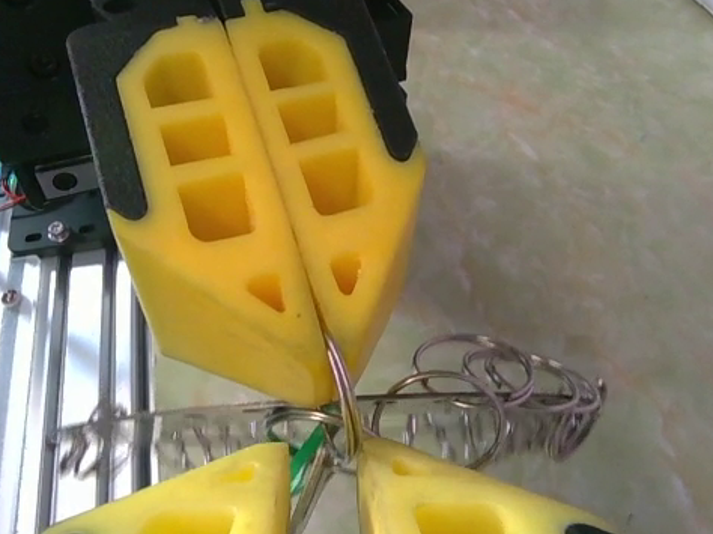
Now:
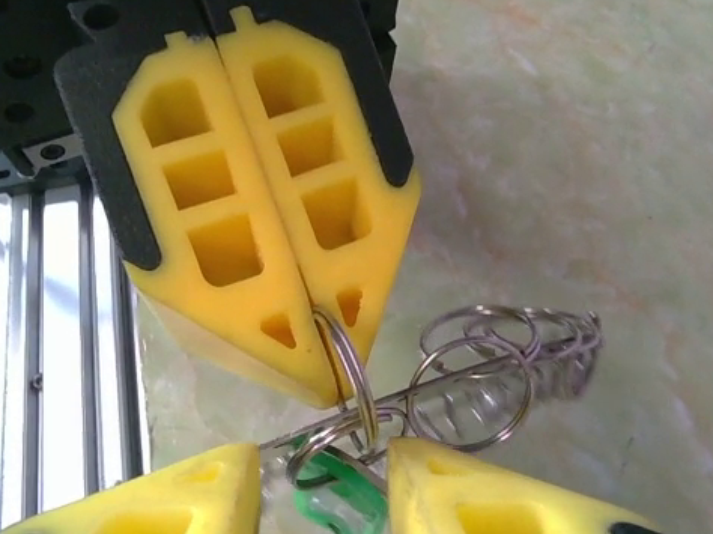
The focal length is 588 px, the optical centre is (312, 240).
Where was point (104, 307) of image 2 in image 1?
[122, 367]
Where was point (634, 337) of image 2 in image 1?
[631, 413]
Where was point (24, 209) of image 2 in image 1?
[52, 271]
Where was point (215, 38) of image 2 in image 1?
moved
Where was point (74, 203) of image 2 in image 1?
[99, 267]
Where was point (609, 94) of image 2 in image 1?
[606, 179]
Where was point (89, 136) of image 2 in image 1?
moved
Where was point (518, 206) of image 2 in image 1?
[519, 283]
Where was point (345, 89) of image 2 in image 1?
moved
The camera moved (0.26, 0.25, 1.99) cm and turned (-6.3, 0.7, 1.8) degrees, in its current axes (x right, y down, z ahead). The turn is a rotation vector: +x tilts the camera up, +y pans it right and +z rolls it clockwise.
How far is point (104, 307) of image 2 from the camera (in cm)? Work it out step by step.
In image 1: (122, 367)
Lens distortion: small
Without the rotation = (122, 367) rotated by (6.3, -0.7, -1.8) degrees = (121, 307)
Shift in x = 121 - 104 = 17 px
Pixels from centre = 121 - 312 = -191 px
Depth = (focal length * move right - pixels from centre * move ahead) / shift = (588 * 0.26 - (-191) * 1.99) / 17 = (152.88 - (-380.09)) / 17 = 532.97 / 17 = 31.4 cm
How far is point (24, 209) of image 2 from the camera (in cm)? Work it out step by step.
In image 1: (52, 271)
Lens distortion: small
Without the rotation = (52, 271) rotated by (6.3, -0.7, -1.8) degrees = (44, 215)
Shift in x = 44 - 24 = 20 px
Pixels from centre = 44 - 312 = -268 px
Depth = (focal length * move right - pixels from centre * move ahead) / shift = (588 * 0.26 - (-268) * 1.99) / 20 = (152.88 - (-533.32)) / 20 = 686.2 / 20 = 34.3 cm
